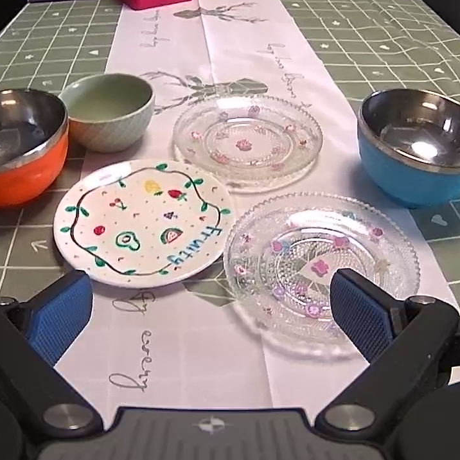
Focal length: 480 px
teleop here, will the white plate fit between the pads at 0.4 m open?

yes

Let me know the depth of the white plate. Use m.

0.383 m

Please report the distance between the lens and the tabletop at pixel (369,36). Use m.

0.732 m

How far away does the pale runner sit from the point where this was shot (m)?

0.721 m

